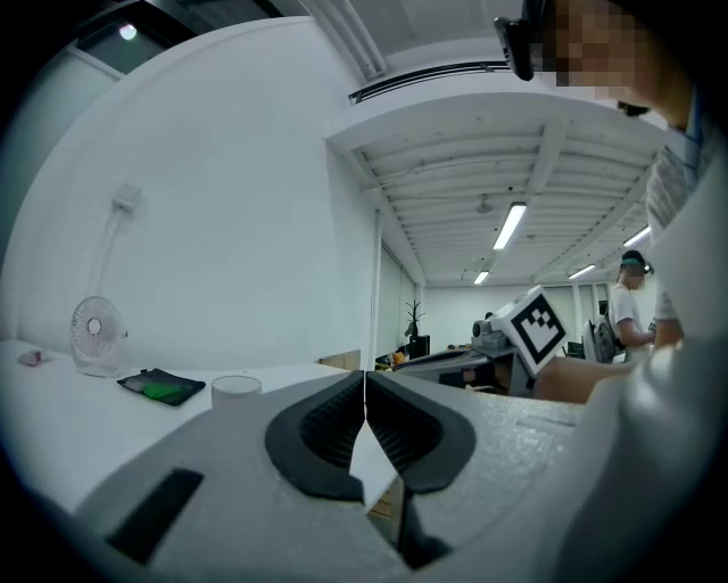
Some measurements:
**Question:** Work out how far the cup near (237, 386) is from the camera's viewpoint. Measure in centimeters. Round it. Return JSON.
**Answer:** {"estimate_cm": 21}

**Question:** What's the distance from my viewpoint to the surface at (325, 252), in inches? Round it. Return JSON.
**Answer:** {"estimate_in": 48}

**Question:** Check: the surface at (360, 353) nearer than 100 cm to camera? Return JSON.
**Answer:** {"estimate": false}

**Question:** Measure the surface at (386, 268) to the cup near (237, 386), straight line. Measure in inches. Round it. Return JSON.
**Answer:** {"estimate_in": 114}

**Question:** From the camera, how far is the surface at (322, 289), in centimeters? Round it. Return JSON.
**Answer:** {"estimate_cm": 116}

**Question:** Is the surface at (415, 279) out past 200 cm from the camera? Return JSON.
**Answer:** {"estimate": true}

